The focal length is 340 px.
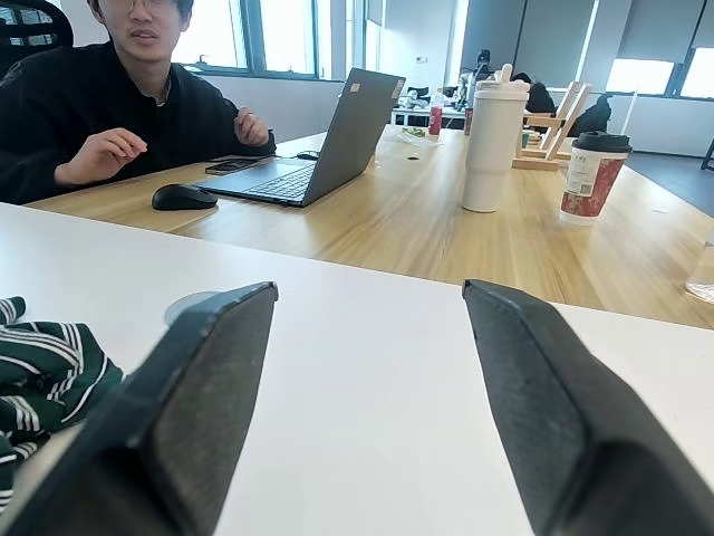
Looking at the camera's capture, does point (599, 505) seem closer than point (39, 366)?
Yes

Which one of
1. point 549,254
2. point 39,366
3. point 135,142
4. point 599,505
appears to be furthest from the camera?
point 135,142

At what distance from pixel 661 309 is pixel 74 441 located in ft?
1.58

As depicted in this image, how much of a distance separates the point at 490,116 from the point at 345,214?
11.35 inches

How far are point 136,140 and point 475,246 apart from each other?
0.70 metres

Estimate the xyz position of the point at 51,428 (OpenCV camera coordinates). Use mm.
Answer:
(-184, 87, 199)

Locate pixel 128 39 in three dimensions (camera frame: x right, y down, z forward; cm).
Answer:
(-50.6, -52.6, 72.7)

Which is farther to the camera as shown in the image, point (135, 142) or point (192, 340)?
point (135, 142)

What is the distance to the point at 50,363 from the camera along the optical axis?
20.4 cm

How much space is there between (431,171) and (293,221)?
575 millimetres

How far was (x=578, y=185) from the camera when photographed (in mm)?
561

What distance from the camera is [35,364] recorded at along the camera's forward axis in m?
0.20

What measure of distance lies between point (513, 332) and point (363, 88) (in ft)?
2.15

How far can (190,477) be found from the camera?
61mm

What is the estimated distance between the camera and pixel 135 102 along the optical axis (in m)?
0.83

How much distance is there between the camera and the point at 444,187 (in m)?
0.83

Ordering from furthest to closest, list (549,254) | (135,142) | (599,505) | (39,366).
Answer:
(135,142), (549,254), (39,366), (599,505)

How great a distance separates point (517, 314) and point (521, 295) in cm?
1.0

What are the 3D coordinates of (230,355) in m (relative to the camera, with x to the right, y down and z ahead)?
(-0.028, 0.016, 0.072)

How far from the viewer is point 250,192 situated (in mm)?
681

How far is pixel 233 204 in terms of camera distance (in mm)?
634

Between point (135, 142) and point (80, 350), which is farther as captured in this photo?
point (135, 142)

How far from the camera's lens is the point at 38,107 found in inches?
28.11
